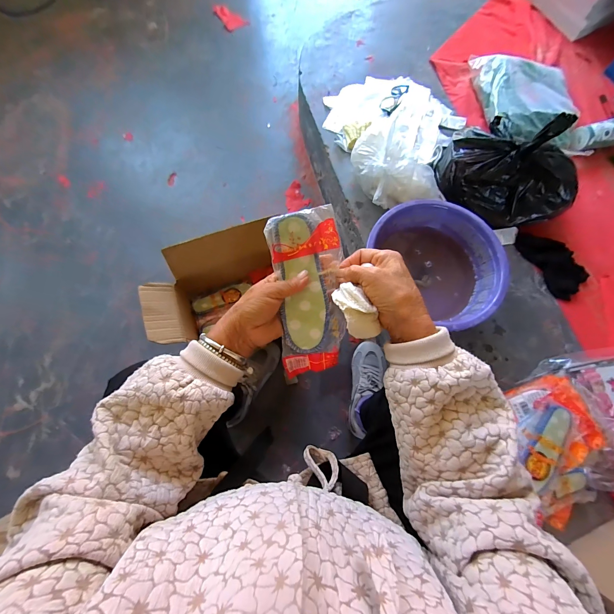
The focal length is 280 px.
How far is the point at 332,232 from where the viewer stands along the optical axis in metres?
0.320

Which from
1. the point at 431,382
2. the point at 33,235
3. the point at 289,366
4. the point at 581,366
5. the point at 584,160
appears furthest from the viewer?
the point at 33,235

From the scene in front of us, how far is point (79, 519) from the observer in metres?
0.195

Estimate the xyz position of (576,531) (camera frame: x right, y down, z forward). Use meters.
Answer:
(0.537, 0.447, 0.548)

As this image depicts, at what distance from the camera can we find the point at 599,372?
583 mm

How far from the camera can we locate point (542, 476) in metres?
0.511

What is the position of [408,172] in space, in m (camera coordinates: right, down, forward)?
(0.233, -0.309, 0.635)

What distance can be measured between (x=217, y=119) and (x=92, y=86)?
0.556m

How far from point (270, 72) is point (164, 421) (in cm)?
138.5

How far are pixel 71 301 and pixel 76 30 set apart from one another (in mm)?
1390

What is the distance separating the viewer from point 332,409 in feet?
2.462

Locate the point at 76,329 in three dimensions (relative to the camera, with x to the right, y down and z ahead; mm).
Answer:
(-661, 66, 790)

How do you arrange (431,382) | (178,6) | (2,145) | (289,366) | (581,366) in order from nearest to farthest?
1. (431,382)
2. (289,366)
3. (581,366)
4. (2,145)
5. (178,6)

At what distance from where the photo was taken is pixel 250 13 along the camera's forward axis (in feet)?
4.233

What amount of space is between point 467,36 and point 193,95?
39.81 inches

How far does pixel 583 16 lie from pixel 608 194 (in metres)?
0.655

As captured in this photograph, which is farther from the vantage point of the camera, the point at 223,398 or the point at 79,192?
the point at 79,192

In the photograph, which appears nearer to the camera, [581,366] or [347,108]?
[581,366]

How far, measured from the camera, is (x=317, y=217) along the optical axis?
32.0 cm

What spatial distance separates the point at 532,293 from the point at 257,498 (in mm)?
758

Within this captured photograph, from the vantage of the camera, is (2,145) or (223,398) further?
(2,145)

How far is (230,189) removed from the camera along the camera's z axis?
3.161 ft

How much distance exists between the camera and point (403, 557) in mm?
209
